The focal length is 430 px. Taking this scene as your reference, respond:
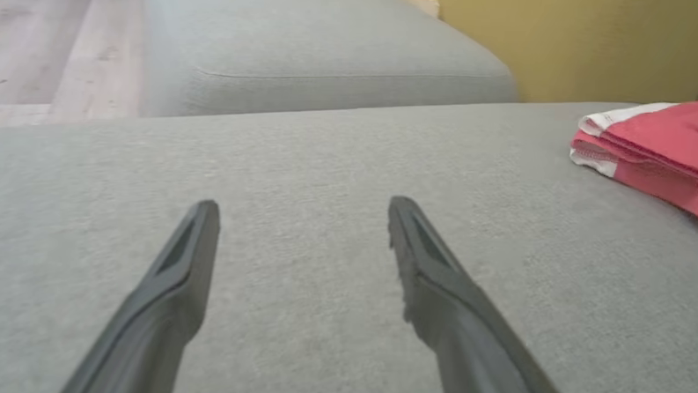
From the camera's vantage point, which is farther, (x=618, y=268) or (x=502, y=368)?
(x=618, y=268)

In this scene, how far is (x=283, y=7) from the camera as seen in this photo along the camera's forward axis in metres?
0.684

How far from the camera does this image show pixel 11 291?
6.75 inches

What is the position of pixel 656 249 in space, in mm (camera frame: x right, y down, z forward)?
(188, 32, 282)

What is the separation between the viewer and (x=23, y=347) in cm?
15.4

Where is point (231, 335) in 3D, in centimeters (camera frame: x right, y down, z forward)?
(-4.9, 5.8, 17.7)

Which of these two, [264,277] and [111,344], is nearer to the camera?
[111,344]

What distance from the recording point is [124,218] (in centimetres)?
21.9

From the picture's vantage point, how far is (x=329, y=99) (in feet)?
1.869

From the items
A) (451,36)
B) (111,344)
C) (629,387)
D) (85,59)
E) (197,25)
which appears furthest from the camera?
(85,59)

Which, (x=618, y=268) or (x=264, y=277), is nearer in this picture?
(x=264, y=277)

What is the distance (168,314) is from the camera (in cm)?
7.3

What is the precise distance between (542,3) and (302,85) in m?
0.451

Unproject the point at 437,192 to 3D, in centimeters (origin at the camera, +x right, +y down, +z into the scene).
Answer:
(5.7, -0.3, 28.7)

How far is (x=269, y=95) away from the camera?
53.7 centimetres

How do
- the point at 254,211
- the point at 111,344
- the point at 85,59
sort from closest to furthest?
the point at 111,344 < the point at 254,211 < the point at 85,59

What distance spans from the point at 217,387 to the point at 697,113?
15.45 inches

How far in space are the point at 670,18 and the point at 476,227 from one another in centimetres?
61.1

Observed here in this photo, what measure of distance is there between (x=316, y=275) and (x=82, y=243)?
11.7cm

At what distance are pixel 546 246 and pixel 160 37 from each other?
0.631m

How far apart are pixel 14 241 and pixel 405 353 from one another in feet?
0.630

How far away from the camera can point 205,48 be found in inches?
21.62

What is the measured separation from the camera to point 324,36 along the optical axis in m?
0.620
